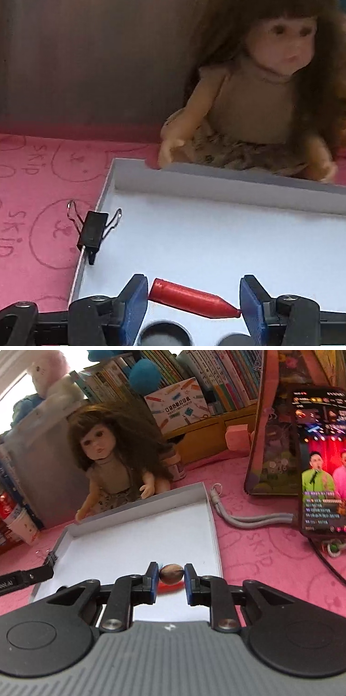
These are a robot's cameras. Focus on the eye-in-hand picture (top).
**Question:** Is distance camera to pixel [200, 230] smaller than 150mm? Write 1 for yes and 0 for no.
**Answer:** 0

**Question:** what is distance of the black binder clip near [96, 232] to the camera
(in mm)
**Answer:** 226mm.

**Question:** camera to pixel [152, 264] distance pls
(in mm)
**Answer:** 251mm.

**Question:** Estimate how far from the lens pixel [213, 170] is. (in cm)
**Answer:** 30.7cm.

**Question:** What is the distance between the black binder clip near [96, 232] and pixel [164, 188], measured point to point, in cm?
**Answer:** 10.1cm.

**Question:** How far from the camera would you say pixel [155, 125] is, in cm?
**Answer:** 40.8cm.

